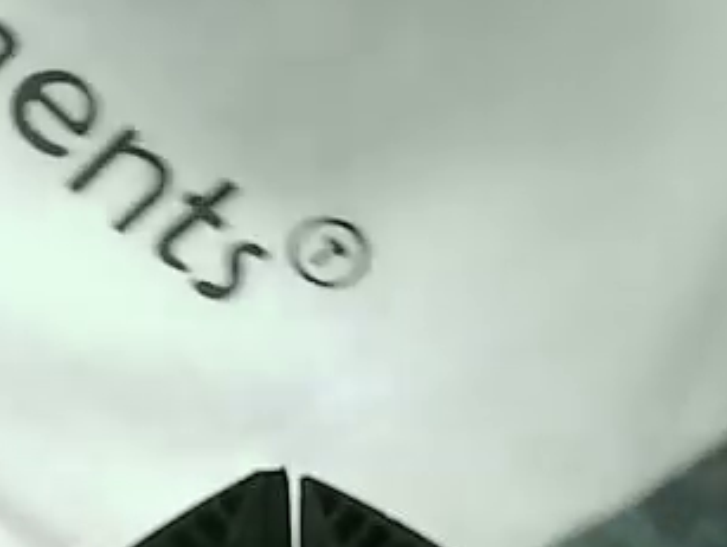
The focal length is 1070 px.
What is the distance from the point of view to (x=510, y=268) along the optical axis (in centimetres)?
17.3

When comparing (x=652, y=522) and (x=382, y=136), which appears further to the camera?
(x=652, y=522)

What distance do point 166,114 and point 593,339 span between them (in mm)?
77

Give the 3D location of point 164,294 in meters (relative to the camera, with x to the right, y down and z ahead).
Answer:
(-0.032, 0.003, 0.169)

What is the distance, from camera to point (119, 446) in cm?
17.4

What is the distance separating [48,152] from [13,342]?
0.100 feet

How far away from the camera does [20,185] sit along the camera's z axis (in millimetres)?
162

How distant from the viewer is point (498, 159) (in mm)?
168

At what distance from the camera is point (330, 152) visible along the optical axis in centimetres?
16.6

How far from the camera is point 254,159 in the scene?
0.165 meters

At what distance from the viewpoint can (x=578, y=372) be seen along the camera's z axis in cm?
17.8

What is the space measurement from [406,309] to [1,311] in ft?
0.210

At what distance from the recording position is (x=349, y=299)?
17.1cm

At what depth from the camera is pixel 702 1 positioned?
0.528 ft

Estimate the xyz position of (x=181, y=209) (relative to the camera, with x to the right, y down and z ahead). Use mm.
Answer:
(-28, -10, 165)

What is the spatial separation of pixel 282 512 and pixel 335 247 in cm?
5.4

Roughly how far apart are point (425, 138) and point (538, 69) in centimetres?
2.0

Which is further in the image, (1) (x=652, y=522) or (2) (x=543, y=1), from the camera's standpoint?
(1) (x=652, y=522)

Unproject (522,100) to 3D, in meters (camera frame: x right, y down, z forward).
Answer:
(0.024, -0.026, 0.165)

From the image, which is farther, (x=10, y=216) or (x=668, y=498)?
(x=668, y=498)

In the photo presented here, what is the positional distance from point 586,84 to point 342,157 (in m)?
0.039
